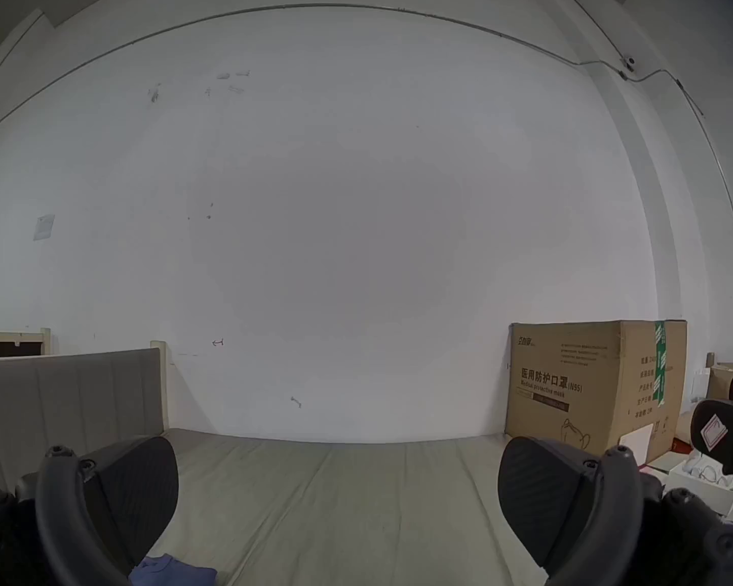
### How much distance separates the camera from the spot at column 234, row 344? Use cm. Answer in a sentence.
It's roughly 106.5 cm from the lens.

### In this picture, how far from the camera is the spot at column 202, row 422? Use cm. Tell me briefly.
Roughly 100.2 cm from the viewpoint.

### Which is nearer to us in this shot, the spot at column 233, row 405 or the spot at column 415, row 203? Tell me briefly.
The spot at column 233, row 405, I think.

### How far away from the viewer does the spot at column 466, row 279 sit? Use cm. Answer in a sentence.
The depth is 120.7 cm.

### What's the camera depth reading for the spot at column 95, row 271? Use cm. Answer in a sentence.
It's roughly 101.0 cm from the lens.

